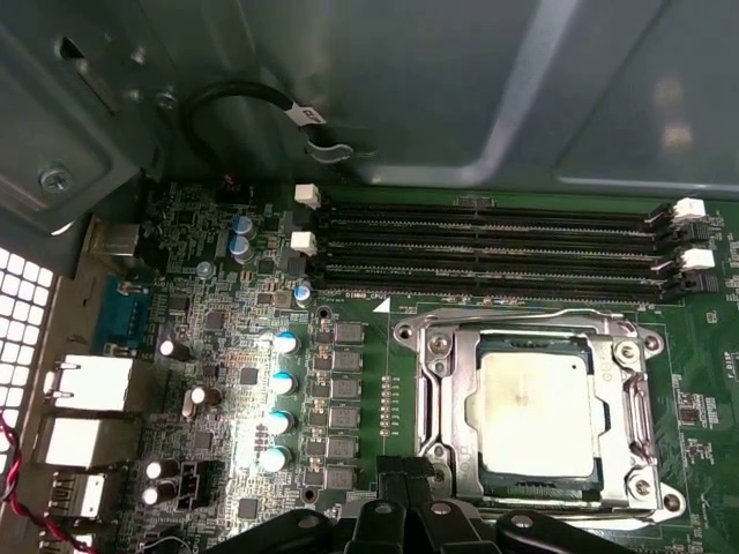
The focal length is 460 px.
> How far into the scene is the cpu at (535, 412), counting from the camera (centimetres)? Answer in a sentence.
The depth is 16.1 cm.
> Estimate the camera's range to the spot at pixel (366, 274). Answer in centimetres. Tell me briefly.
Estimated at 18.3 cm.
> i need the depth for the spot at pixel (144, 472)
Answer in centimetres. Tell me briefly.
Around 16.3 cm.
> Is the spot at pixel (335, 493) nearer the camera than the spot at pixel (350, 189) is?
Yes.
